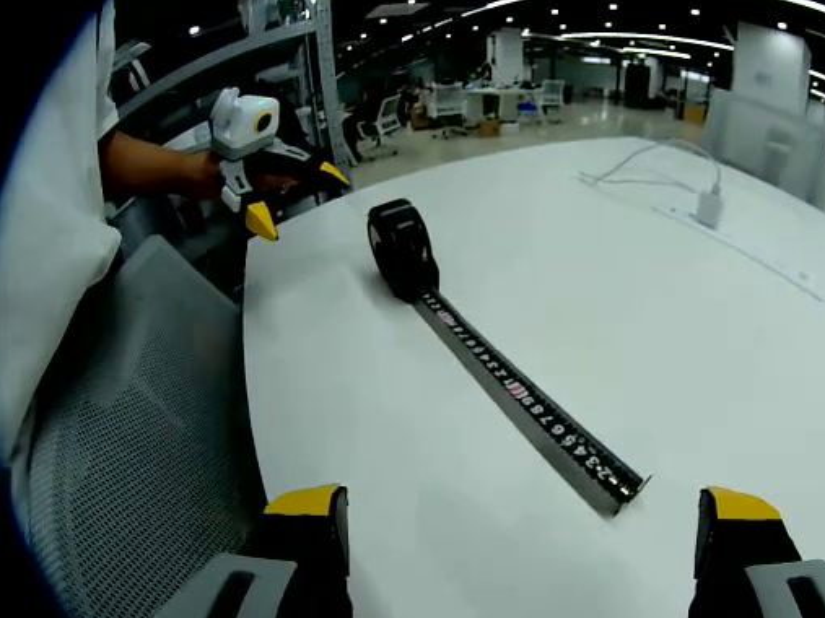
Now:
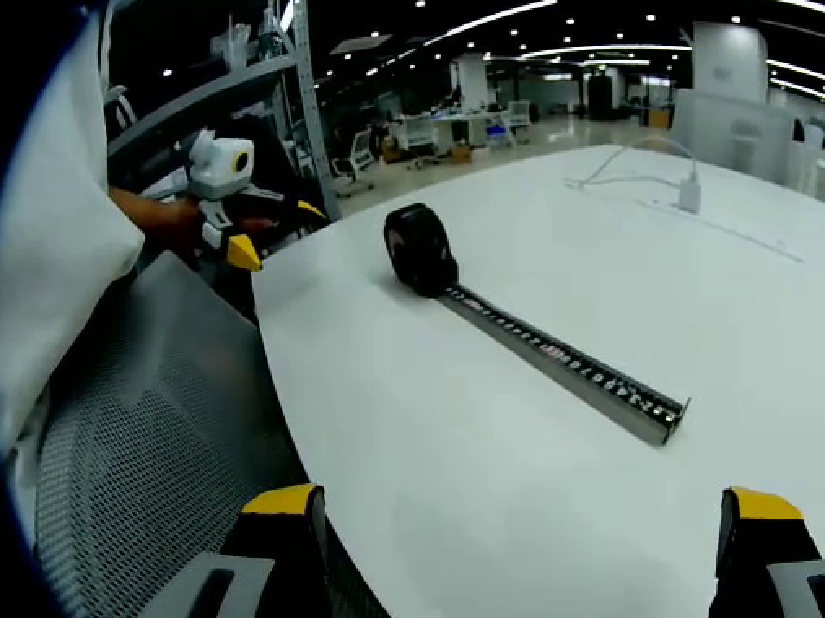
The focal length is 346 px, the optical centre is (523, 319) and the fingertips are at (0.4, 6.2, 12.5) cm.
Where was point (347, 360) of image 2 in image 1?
[315, 366]
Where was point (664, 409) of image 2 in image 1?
[621, 480]
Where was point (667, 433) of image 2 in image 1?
[619, 507]
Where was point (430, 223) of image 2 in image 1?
[411, 223]
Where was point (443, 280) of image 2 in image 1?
[422, 285]
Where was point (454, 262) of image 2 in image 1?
[435, 266]
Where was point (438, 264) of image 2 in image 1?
[417, 267]
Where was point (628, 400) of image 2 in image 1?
[585, 463]
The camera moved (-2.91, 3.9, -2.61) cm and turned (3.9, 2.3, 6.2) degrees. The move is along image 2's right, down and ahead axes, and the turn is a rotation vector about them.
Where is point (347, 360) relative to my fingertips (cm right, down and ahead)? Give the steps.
Match in image 1: (315, 366)
Lens distortion: too large to triangulate
Estimated depth ≈ 26.2 cm
Right of the camera ≈ -14.7 cm
Down from the camera ≈ 3.4 cm
From the fingertips = (right, down, depth) - fingertips = (-14.7, 3.4, 26.2) - (0.4, 6.2, 12.5) = (-15.1, -2.8, 13.7) cm
Between the fingers? no
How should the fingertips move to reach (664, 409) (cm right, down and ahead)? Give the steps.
Match in image 1: (621, 480)
Lens distortion: too large to triangulate
Estimated depth ≈ 19.4 cm
Right of the camera ≈ 8.6 cm
Down from the camera ≈ 5.5 cm
From the fingertips = (right, down, depth) - fingertips = (8.6, 5.5, 19.4) - (0.4, 6.2, 12.5) = (8.2, -0.7, 6.9) cm
Between the fingers? no
